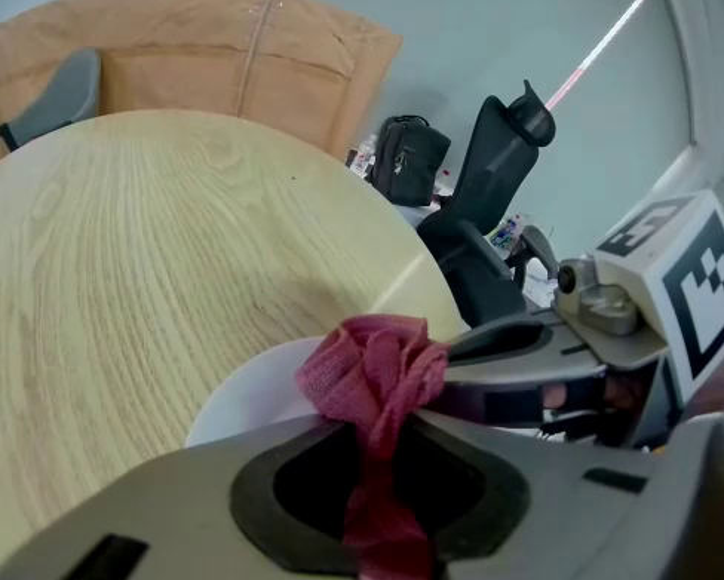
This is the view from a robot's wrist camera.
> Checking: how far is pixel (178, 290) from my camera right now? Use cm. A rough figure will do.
12 cm.
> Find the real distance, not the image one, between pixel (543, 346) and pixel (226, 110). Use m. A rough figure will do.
0.95 m.
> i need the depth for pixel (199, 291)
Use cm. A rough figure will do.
13 cm.
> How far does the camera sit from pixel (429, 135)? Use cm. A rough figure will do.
89 cm.
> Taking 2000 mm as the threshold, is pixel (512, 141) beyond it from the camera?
No.
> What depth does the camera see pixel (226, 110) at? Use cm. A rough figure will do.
56 cm.
